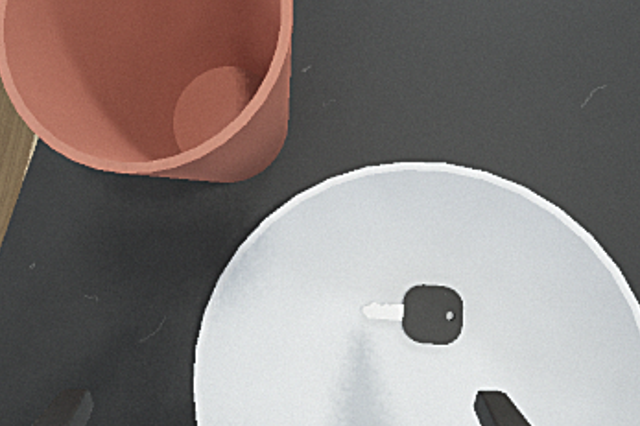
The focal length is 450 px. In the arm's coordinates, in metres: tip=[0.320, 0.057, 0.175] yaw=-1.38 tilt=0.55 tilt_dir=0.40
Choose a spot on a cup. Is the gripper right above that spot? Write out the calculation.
Cup: pixel (150, 28)
Going straight down, the gripper lands at: (311, 325)
Gap right in the image: about -0.065 m
Gap up in the image: about 0.127 m
Image right, in the arm's axes = (cos(yaw), sin(yaw)) = (cos(-1.38), sin(-1.38)) = (0.190, -0.982)
Image up, in the arm's axes = (-sin(yaw), cos(yaw)) = (0.982, 0.190)
Move = gap right * image right + gap up * image up = -0.065 * (0.190, -0.982) + 0.127 * (0.982, 0.190) = (0.112, 0.088) m
New position = tip + move = (0.320, 0.057) + (0.112, 0.088) = (0.432, 0.145) m
Length of the move = sqrt(0.112^2 + 0.088^2) = 0.142 m
Lined up (within 0.02 m)? 0.142 >= 0.02, so no
